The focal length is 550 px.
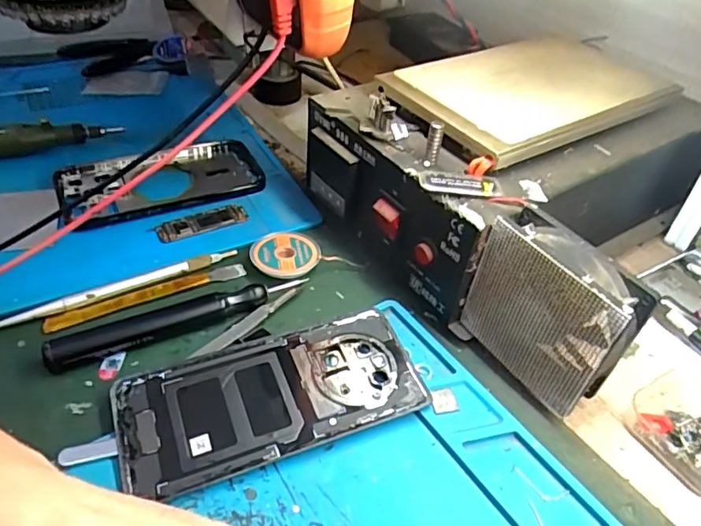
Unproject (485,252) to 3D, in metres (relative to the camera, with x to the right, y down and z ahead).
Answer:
(0.072, -0.006, 0.291)

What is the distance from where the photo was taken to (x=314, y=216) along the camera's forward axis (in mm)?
411

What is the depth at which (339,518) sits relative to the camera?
24.8 cm

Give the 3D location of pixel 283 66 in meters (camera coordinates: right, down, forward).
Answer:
(-0.059, -0.172, 0.480)

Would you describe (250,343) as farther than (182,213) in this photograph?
No

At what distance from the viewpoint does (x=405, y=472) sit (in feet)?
0.877

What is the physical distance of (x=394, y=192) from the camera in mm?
324

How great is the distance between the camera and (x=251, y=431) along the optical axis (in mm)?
272

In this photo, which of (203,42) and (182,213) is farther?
(203,42)

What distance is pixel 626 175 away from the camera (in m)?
0.341

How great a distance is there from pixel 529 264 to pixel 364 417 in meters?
0.114

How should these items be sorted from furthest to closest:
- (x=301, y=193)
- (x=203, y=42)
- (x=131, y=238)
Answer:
(x=203, y=42) → (x=301, y=193) → (x=131, y=238)

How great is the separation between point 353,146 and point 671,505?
0.260 meters

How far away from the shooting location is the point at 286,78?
1.636ft

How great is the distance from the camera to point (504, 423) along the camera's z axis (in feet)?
0.939

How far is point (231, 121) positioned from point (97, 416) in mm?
299

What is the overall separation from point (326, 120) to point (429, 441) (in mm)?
208

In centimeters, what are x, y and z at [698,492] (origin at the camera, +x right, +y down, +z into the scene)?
(17.3, 11.4, 27.2)

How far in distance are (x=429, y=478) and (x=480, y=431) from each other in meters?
0.038

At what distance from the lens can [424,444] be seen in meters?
0.278

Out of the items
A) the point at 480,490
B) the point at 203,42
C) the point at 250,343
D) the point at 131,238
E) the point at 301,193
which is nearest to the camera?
the point at 480,490

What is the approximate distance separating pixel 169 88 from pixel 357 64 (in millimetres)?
194

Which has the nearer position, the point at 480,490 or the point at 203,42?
the point at 480,490
